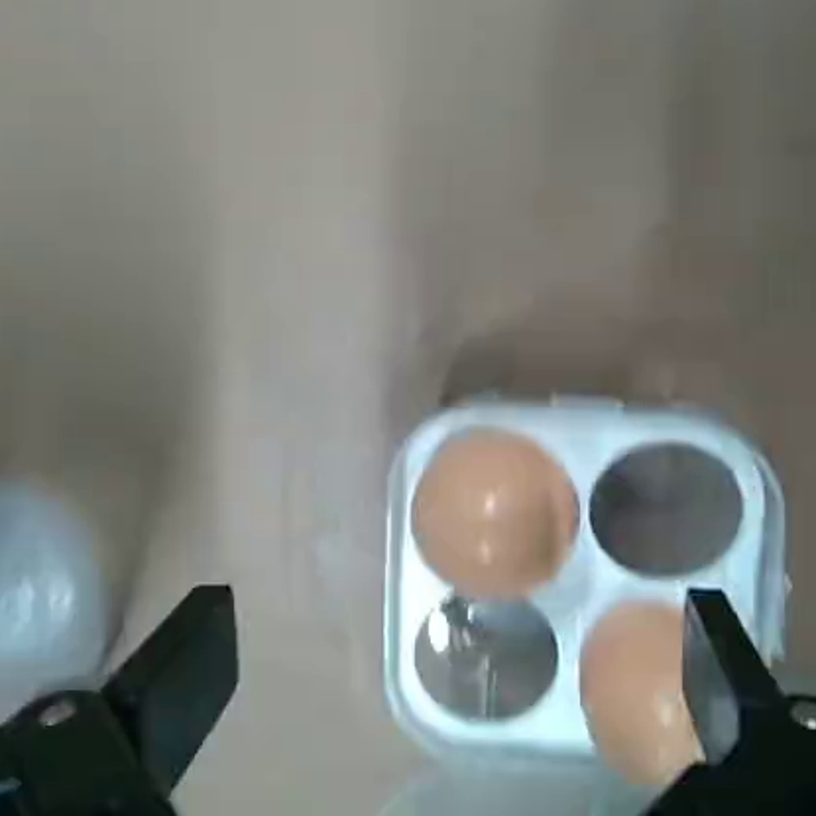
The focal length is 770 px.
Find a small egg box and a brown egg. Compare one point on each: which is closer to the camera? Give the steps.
Small egg box: pixel (683, 510), depth ≈ 21.7 cm
Brown egg: pixel (494, 502), depth ≈ 18.9 cm
Comparison: 18.9 < 21.7
Closer to the camera: brown egg
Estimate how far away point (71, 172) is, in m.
0.235
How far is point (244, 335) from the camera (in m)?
0.237
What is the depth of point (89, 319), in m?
0.241
